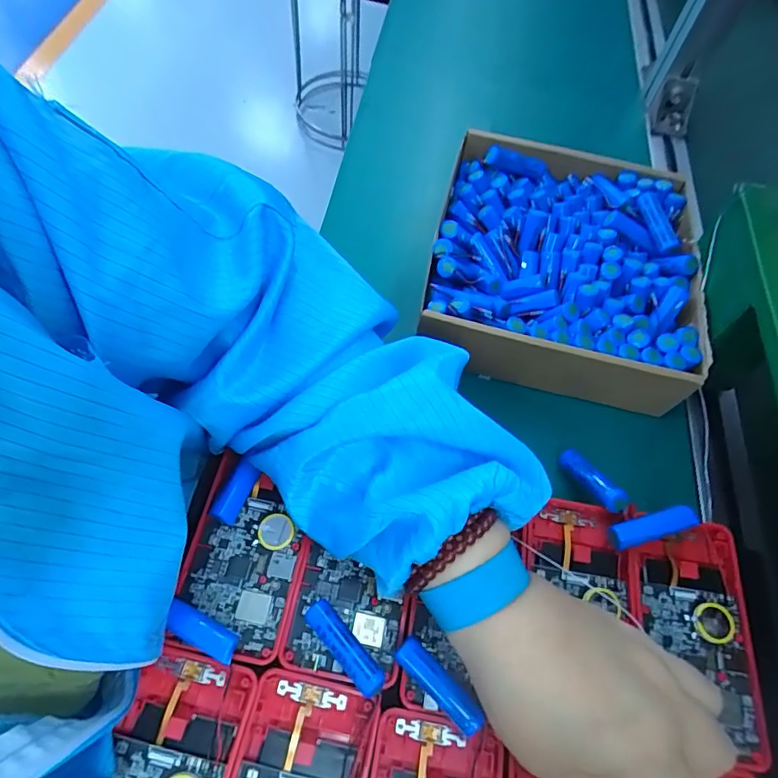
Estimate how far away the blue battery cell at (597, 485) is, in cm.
32.6
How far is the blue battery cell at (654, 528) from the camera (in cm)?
30.1
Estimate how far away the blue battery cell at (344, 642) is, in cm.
26.3
